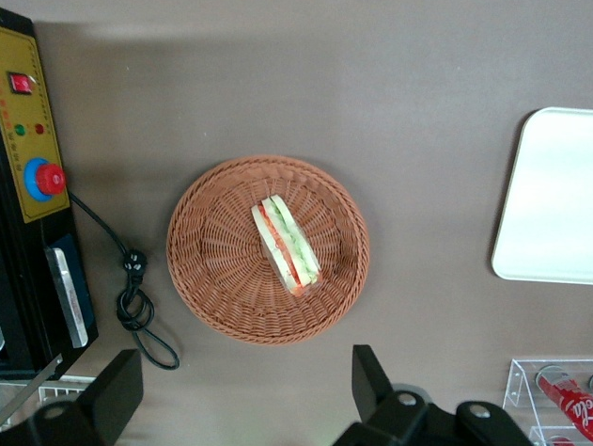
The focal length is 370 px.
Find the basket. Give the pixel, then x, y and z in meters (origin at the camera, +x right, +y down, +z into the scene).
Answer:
[207,280], at (-0.141, 0.091, 0.574)

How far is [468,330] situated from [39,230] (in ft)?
2.219

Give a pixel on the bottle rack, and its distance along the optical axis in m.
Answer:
(538, 391), 0.651 m

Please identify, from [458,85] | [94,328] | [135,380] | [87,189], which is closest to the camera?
[135,380]

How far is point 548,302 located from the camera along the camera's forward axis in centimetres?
60.5

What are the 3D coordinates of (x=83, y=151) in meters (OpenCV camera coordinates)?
(-0.318, -0.107, 0.543)

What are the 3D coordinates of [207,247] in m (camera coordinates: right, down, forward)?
(-0.139, 0.039, 0.569)

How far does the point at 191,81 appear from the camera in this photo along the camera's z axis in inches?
20.29

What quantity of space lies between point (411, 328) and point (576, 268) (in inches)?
11.07

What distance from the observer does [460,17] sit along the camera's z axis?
49.1cm

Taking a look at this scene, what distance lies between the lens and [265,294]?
58.8cm

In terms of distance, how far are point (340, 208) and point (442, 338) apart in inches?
12.19

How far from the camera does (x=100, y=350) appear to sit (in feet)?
2.090

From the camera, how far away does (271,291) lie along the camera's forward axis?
58.7cm

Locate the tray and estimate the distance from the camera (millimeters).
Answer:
(548, 199), 554 millimeters

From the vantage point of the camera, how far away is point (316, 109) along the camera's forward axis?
0.524m

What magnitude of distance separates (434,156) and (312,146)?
7.18 inches

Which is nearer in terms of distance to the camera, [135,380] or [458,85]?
[135,380]

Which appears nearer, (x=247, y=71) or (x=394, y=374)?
(x=247, y=71)

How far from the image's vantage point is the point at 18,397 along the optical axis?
45.0cm
